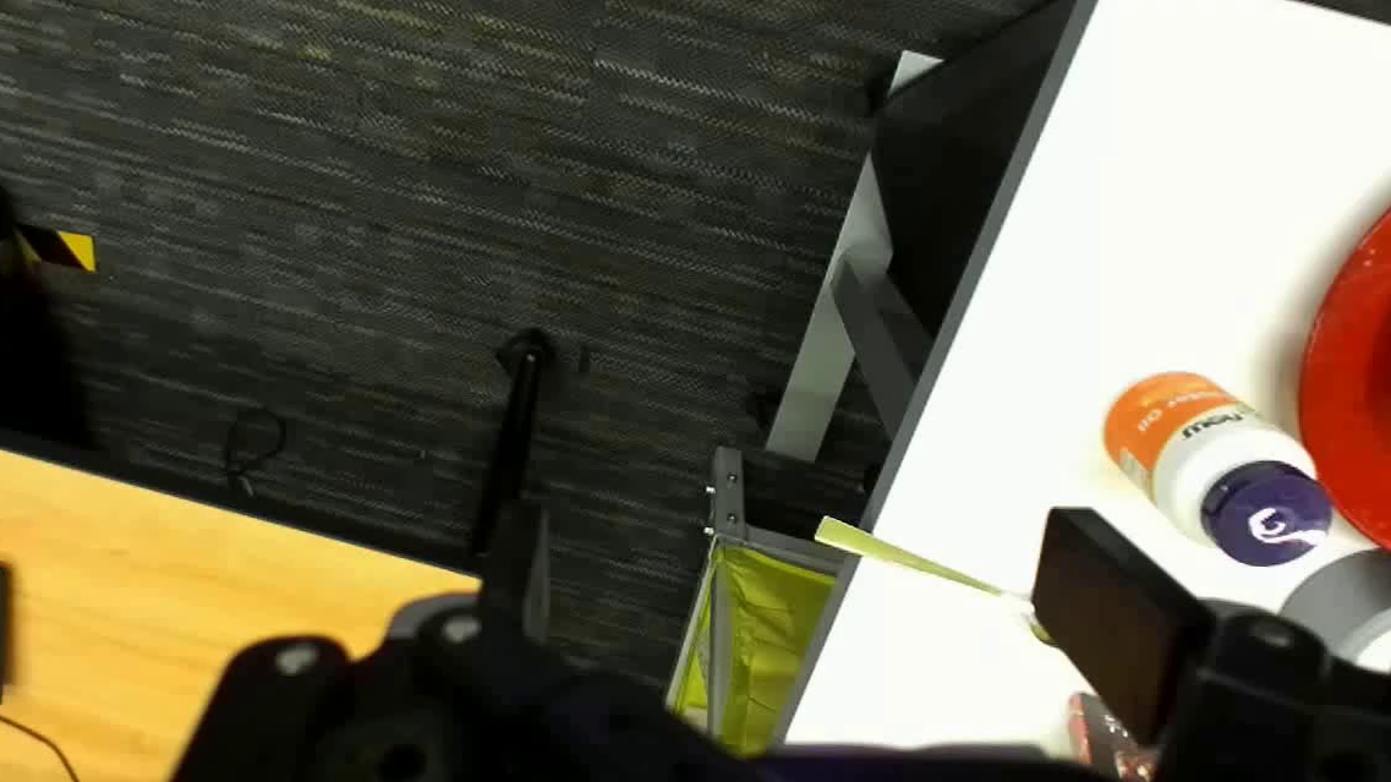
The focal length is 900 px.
The real width of the bottle is roughly 6.3 centimetres.
A gripper closing on the dark purple-black lid needs an opening of about 5.0 centimetres.
